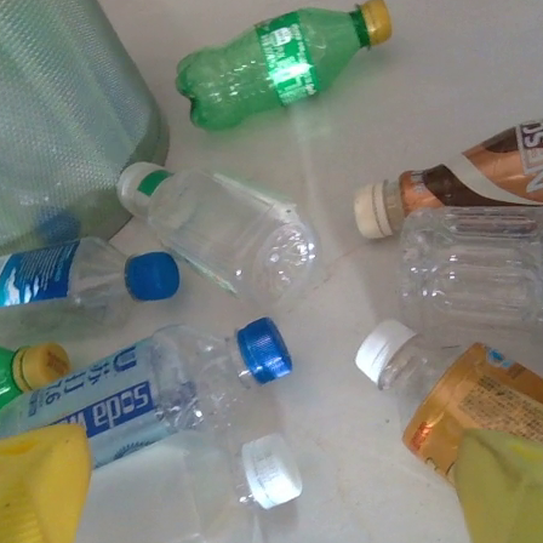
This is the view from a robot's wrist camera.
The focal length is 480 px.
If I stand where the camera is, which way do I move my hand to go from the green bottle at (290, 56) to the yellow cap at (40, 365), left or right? Left.
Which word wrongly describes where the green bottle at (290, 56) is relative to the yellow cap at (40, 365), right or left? Left.
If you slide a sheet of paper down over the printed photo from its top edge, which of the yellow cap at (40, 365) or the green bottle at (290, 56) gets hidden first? The green bottle.
